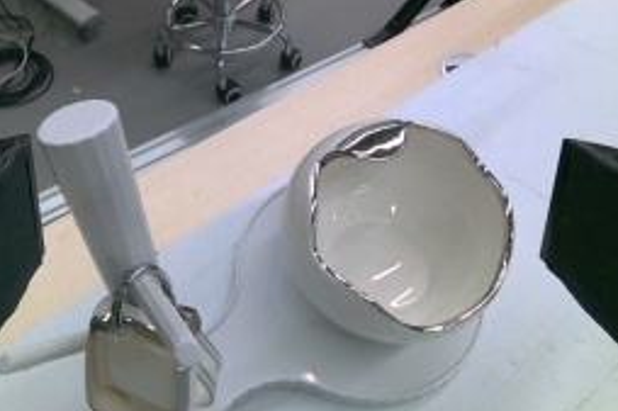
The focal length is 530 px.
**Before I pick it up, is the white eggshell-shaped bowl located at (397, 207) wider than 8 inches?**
nope

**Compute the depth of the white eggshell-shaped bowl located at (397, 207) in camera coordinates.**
approx. 363 millimeters

